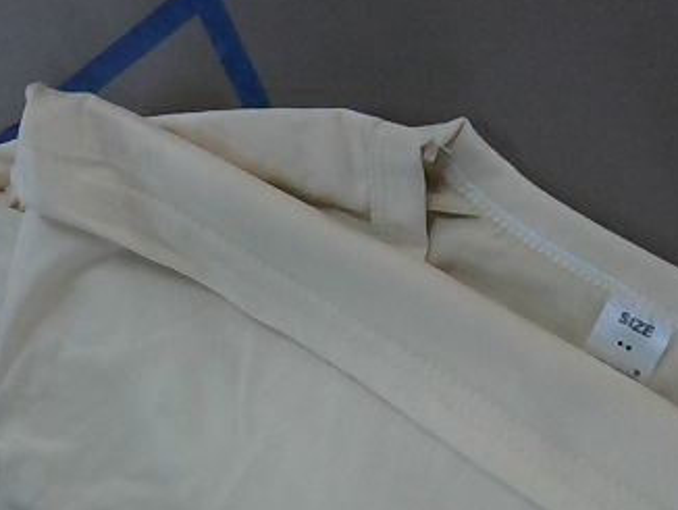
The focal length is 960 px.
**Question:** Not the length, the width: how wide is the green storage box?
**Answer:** I can't tell, because I don't see any green storage box.

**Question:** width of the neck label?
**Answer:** 0.8 inches

